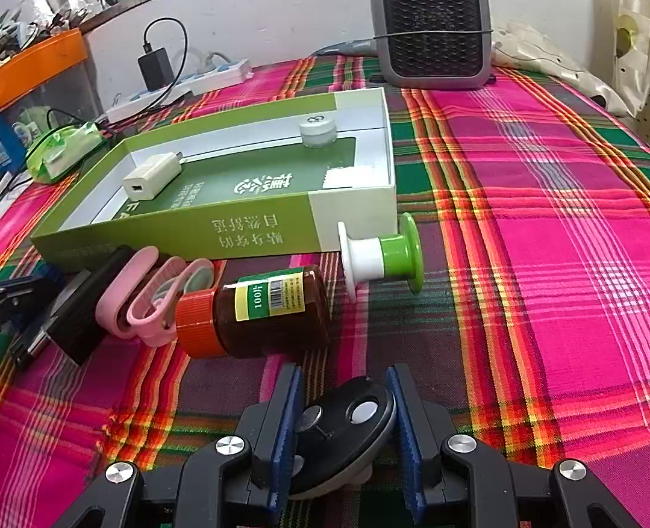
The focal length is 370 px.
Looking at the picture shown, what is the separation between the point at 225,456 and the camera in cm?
7.3

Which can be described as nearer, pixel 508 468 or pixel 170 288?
pixel 508 468

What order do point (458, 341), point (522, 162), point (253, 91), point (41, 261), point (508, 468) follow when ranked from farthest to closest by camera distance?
point (253, 91), point (41, 261), point (522, 162), point (458, 341), point (508, 468)

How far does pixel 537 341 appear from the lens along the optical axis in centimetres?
12.3

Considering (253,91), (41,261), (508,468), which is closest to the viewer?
(508,468)

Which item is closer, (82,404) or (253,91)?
(82,404)

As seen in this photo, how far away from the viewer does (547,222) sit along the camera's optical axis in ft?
0.56

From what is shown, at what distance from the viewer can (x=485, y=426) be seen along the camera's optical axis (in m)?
0.10

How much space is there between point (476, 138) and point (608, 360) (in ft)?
0.63

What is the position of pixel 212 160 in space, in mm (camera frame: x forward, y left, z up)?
(286, 92, 85)

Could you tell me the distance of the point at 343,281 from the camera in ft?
0.55

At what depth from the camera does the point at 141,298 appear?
0.16 metres

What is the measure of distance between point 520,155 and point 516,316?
5.69 inches

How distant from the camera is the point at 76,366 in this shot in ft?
0.51

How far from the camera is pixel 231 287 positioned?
0.13 m

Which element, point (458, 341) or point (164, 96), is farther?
point (164, 96)

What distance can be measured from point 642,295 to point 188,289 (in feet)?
0.70

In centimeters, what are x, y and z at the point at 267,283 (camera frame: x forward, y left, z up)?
(12.8, 2.0, -0.7)

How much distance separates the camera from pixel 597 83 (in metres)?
0.37

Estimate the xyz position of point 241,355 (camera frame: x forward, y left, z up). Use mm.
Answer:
(132, 31, -34)

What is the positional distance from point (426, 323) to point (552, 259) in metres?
0.07

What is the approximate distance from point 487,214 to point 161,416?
18.4 centimetres

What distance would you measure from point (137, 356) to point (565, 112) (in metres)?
0.39
